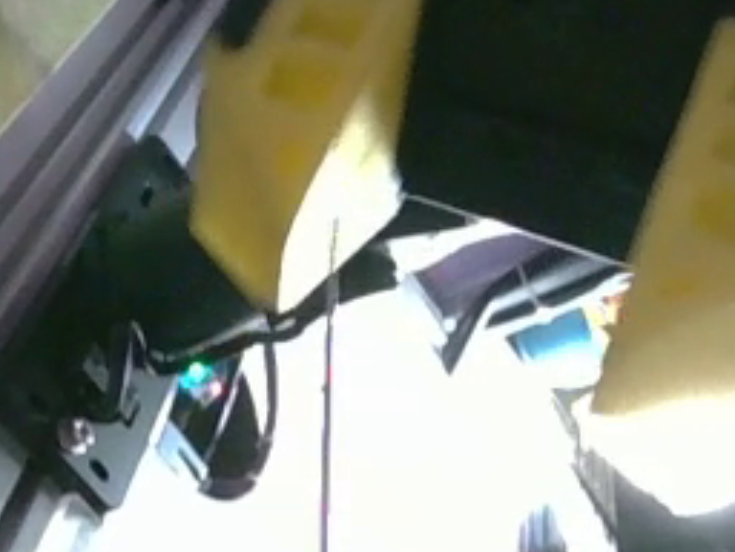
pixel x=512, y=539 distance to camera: 0.785 meters
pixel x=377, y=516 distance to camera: 0.618 meters
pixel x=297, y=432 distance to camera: 0.581 meters
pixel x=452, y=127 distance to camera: 0.214 meters
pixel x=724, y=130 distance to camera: 0.160 meters
